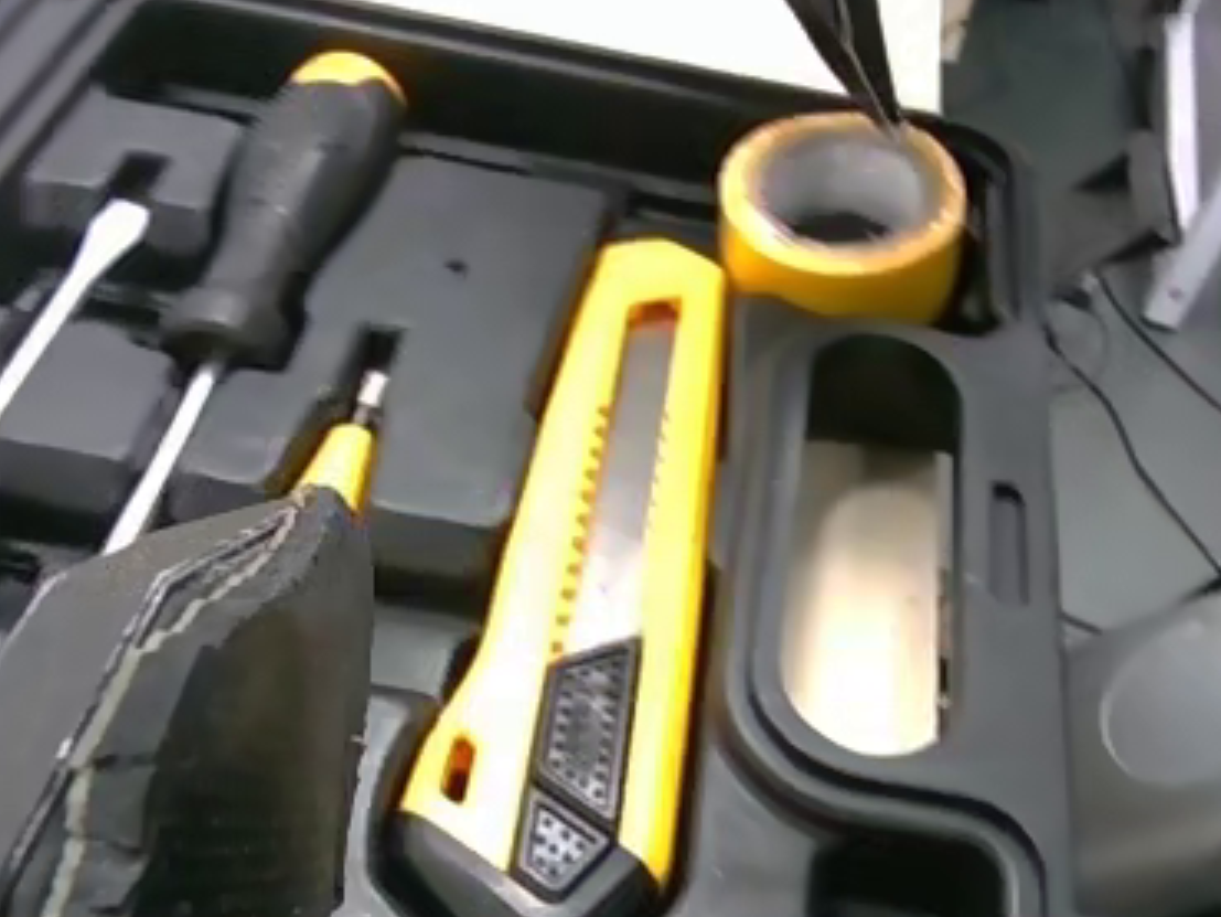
is the tape roll over 8 centimeters wide
no
how far apart the screwdriver at <319, 150> and the tape roll at <842, 210>
Roughly is fine.
~10 centimeters
